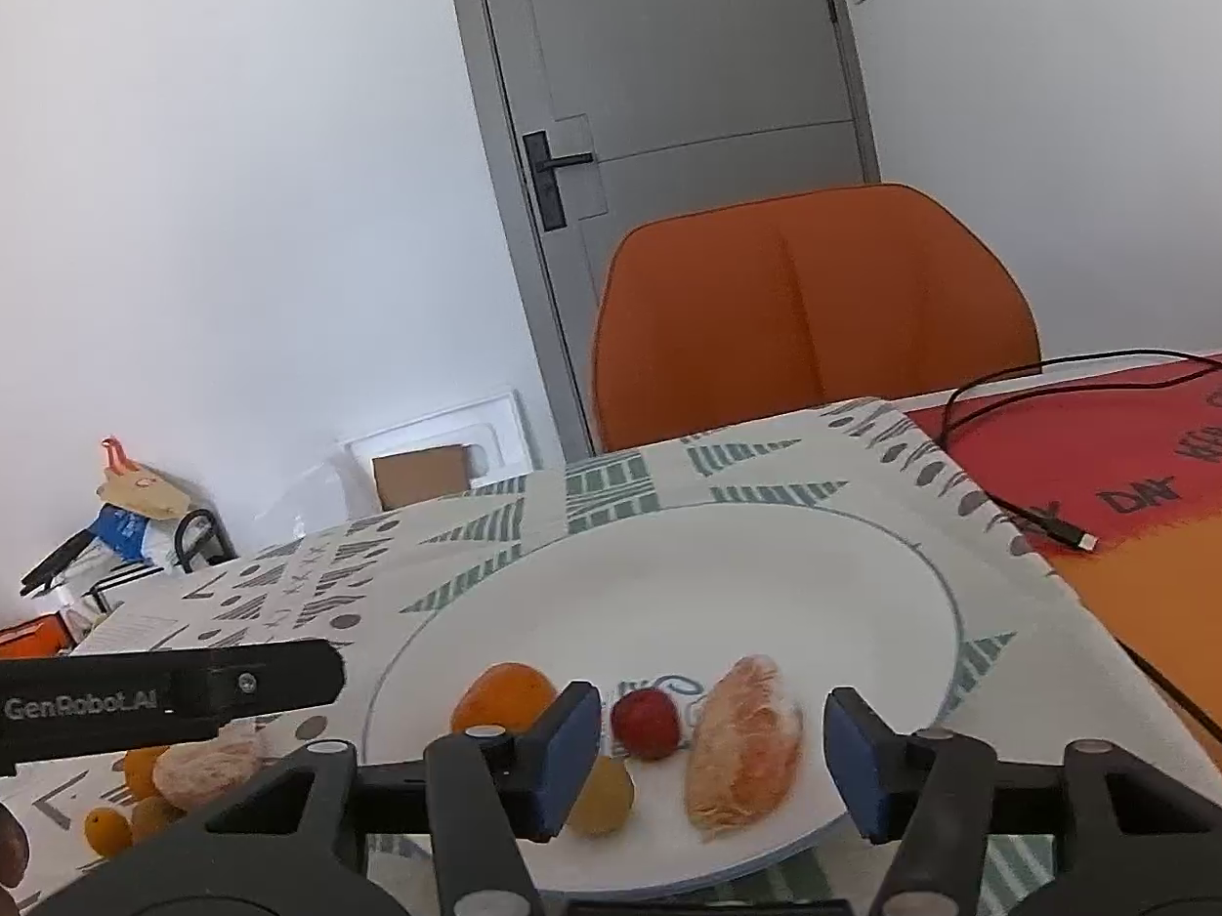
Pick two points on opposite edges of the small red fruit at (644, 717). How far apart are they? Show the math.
Actual size ≈ 2.6 cm
Opposite edges: (641, 687), (650, 762)
Size in pixels = √((650 − 641)² + (762 − 687)²) = 76 px
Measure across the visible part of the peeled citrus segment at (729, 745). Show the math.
Actual size ≈ 3.5 cm
Opposite edges: (689, 741), (801, 754)
Size in pixels = √((801 − 689)² + (754 − 741)²) = 113 px
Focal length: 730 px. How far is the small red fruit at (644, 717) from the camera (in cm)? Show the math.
Depth = focal length × actual size ÷ size in pixels = 730 × 2.6 ÷ 76 = 25.0 cm
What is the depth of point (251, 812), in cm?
6.9
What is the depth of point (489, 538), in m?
0.434
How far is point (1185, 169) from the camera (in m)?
0.641
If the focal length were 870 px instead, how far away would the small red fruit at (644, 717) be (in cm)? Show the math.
Depth = focal length × actual size ÷ size in pixels = 870 × 2.6 ÷ 76 = 29.8 cm
